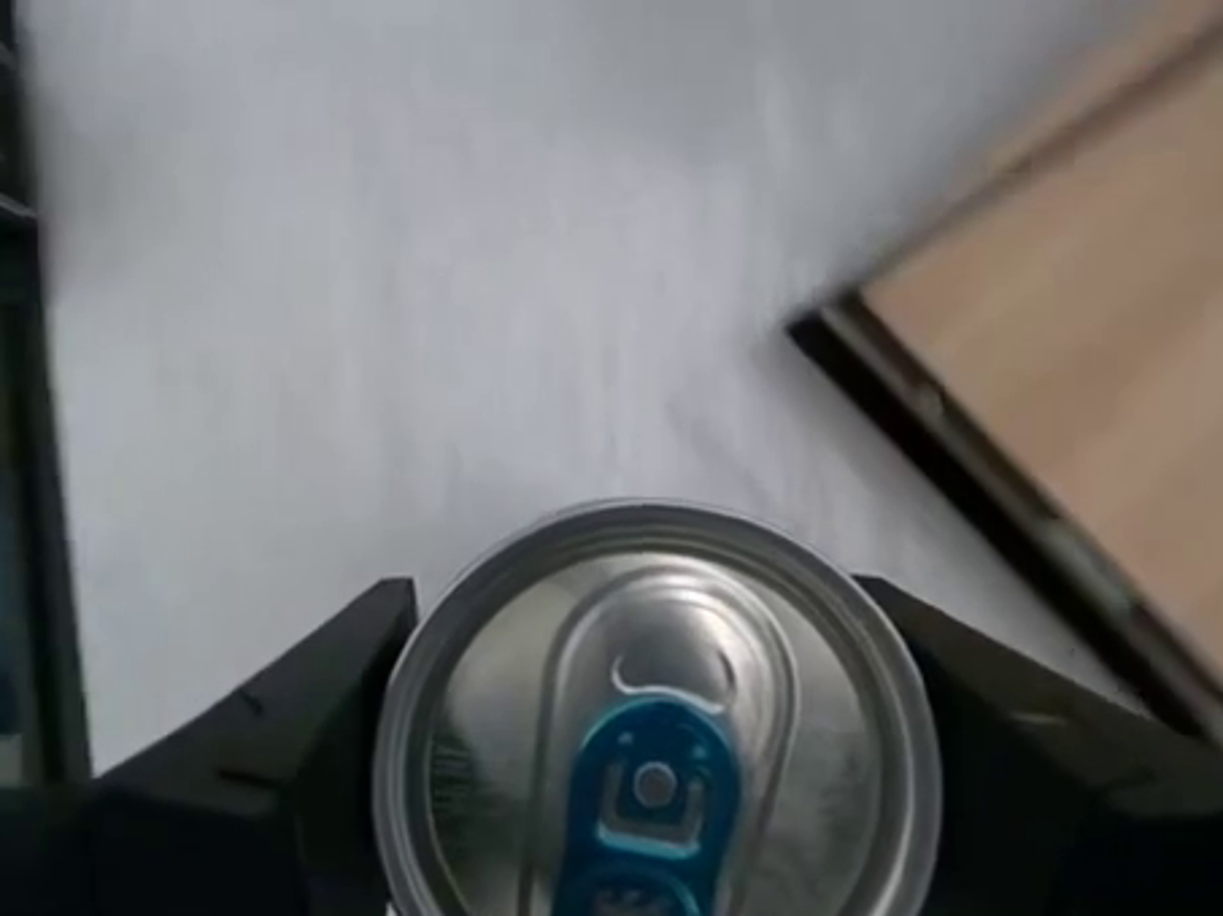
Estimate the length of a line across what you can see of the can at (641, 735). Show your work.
Actual span ≈ 5.0 cm
Opposite edges: (379, 733), (933, 738)
Apparent span = √((933 − 379)² + (738 − 733)²) = 554 px
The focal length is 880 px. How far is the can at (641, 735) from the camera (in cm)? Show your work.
Distance from the camera = focal length × actual span ÷ apparent span = 880 × 5.0 ÷ 554 = 7.9 cm
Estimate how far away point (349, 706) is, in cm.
7.4
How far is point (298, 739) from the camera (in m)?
0.066
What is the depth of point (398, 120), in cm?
25.6
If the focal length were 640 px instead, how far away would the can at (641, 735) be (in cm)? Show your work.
Distance from the camera = focal length × actual span ÷ apparent span = 640 × 5.0 ÷ 554 = 5.8 cm
